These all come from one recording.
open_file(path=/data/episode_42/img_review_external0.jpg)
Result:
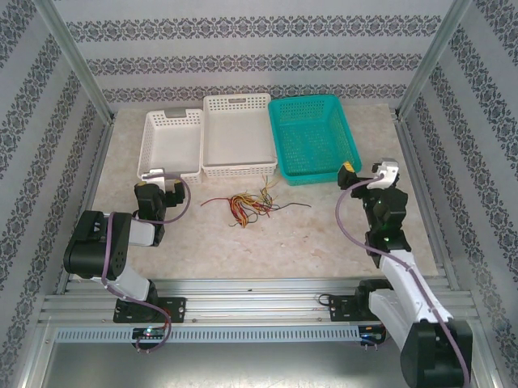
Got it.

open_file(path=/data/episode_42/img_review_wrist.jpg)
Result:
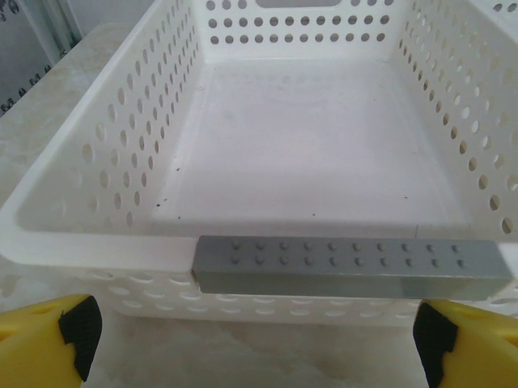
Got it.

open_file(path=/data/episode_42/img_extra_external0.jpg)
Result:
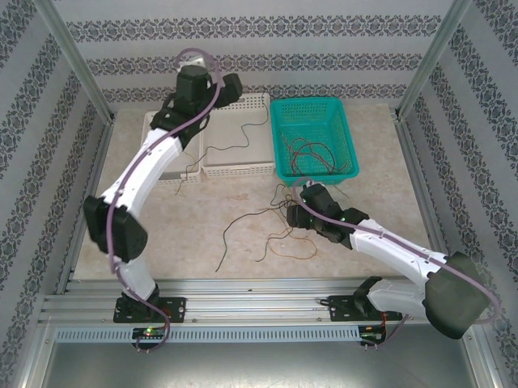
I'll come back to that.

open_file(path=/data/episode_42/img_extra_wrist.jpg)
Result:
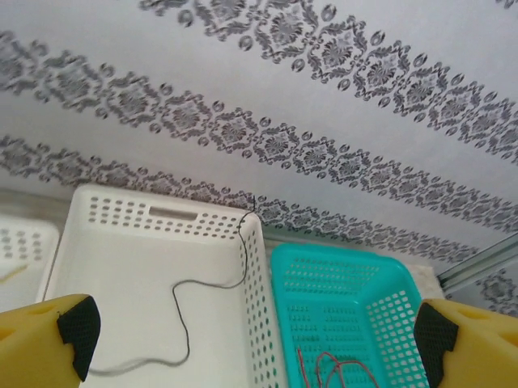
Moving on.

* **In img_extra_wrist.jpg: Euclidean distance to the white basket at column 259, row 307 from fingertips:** 35.1 centimeters
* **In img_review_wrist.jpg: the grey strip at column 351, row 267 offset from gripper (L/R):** 2.5 centimeters to the right
